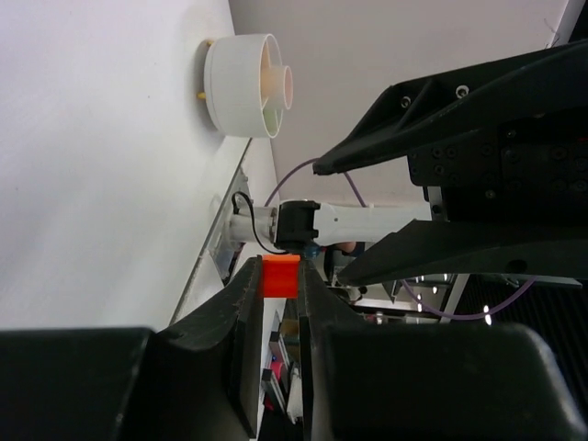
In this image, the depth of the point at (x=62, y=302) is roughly 11.4 inches.
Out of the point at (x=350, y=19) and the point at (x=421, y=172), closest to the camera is the point at (x=421, y=172).
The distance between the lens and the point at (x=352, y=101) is 30.6 inches.
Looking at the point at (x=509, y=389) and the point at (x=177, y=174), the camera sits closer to the point at (x=509, y=389).
